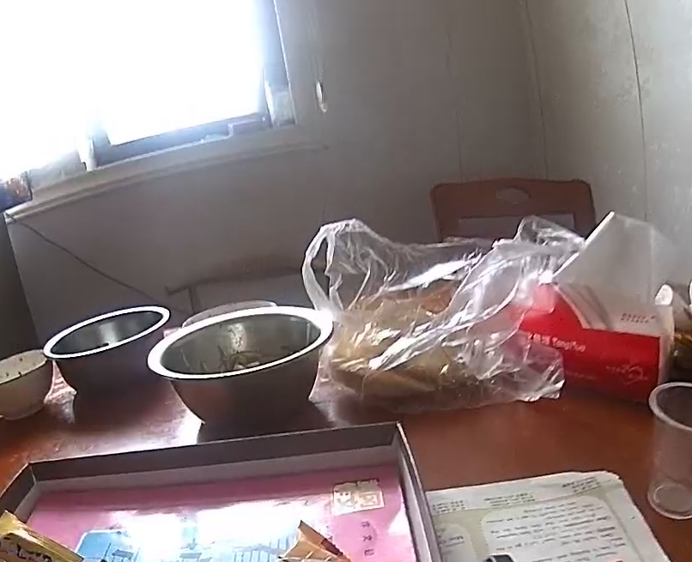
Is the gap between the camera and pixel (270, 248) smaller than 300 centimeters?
Yes.

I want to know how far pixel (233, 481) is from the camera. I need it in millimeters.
359 millimeters.

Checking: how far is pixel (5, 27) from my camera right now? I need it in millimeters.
1232 millimeters.

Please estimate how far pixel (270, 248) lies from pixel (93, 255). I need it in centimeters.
50.4 centimeters.

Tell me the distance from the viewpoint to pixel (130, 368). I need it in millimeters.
573 millimeters.

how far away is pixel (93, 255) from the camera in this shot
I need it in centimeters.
138.0 centimeters.

